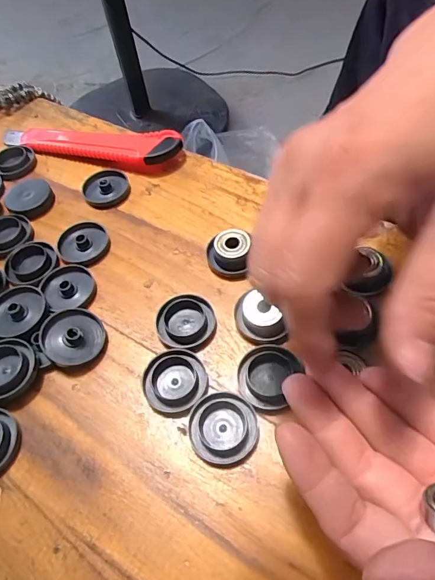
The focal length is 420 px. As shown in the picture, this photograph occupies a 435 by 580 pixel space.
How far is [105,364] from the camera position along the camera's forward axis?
22.7cm

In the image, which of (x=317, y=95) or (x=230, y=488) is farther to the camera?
(x=317, y=95)

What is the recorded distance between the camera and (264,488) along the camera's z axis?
0.186 metres

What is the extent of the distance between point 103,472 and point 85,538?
0.027m

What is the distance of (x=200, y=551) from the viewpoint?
0.175 meters

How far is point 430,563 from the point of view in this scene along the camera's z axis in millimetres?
104

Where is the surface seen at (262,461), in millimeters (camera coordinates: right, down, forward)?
(21, 78, 192)

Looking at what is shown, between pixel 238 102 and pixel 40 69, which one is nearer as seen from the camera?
pixel 238 102

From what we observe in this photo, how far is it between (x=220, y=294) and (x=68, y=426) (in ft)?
0.348

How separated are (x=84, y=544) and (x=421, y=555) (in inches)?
5.47

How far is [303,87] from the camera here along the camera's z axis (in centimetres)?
120.3

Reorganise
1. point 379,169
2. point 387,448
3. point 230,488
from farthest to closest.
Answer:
1. point 230,488
2. point 387,448
3. point 379,169

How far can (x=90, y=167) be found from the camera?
0.320 m

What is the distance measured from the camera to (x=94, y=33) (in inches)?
66.36

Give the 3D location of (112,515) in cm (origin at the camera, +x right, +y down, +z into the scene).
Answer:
(-4.7, 10.0, 18.6)

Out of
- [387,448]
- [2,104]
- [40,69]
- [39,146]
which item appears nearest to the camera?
[387,448]

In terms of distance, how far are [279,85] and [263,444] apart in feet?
3.977

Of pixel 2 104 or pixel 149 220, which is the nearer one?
pixel 149 220

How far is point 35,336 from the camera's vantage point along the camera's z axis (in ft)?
0.757

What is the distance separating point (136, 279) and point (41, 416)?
0.092 meters

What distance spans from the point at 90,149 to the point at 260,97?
100.8 centimetres

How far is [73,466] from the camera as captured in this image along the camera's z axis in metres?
0.199

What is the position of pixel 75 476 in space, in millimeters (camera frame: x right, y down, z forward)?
(-67, 87, 197)
